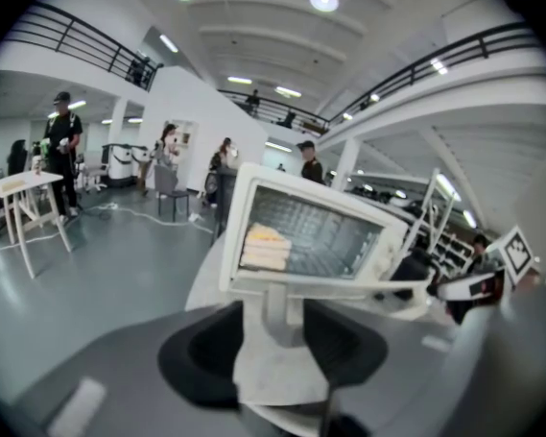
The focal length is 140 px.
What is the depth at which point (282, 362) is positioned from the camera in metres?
0.17

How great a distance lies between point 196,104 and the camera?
3.00 meters

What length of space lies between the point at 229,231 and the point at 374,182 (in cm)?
295.3

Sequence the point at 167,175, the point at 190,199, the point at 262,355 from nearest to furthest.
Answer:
the point at 262,355
the point at 167,175
the point at 190,199

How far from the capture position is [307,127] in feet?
15.70

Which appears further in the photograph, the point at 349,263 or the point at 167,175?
the point at 167,175

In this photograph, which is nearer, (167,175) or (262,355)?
(262,355)

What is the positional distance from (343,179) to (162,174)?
3218 millimetres

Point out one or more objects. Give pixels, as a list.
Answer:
- door handle [367, 289]

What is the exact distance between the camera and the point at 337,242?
46.0 cm

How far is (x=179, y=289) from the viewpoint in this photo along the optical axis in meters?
1.02

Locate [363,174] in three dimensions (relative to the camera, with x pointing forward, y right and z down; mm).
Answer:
(2226, 1542, -779)

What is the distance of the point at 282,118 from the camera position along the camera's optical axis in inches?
196.83

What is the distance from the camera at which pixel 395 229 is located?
292mm

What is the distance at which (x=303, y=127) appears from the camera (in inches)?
189.15

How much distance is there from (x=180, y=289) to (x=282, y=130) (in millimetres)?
5204

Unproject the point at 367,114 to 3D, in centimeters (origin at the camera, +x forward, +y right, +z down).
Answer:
(209.2, 170.5, -192.7)

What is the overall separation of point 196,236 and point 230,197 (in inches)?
50.46
